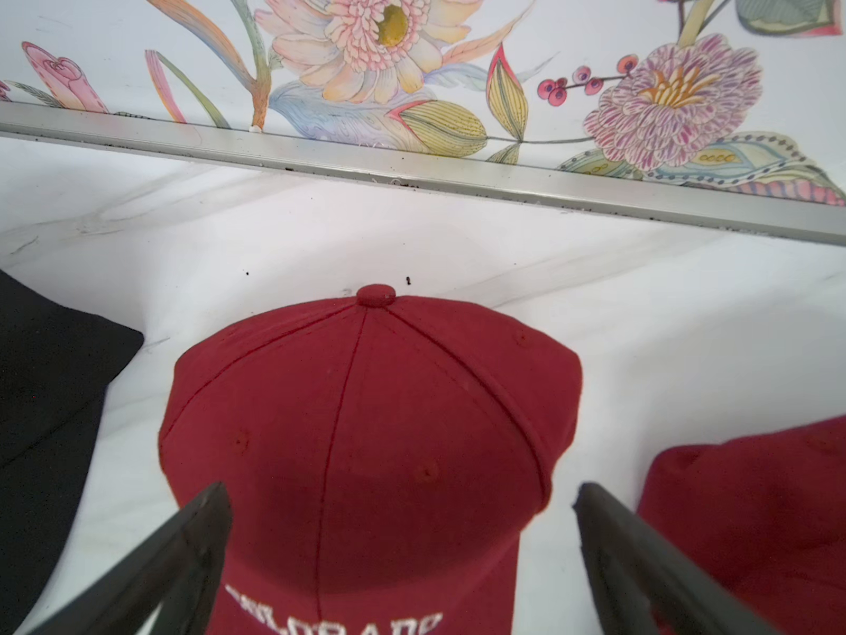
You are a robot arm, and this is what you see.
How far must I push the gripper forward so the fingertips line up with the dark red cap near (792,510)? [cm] 2.4 cm.
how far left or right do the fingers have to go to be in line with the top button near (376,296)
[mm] Left 11 mm.
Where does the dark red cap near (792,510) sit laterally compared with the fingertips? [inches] Right 5.6 in.
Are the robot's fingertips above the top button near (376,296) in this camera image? No.
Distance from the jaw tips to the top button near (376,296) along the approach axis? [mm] 62 mm.
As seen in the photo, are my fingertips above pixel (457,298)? No.
